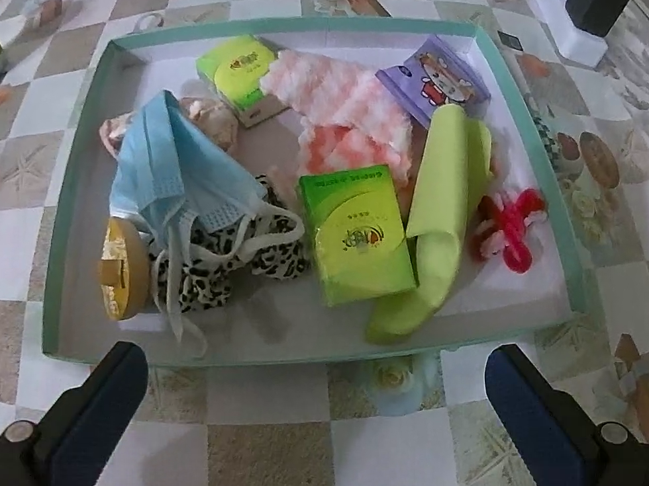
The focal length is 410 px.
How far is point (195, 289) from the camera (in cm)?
18.6
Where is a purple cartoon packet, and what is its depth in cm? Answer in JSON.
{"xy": [436, 77], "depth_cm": 22.6}
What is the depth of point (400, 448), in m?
0.18
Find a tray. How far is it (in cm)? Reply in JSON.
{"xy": [270, 322], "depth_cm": 20.7}
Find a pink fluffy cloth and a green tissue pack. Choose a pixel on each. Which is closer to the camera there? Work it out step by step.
Pink fluffy cloth: pixel (355, 122), depth ~ 21.5 cm
Green tissue pack: pixel (362, 256), depth ~ 18.8 cm
Depths: 18.8 < 21.5
Closer: green tissue pack
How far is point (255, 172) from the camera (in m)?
0.24
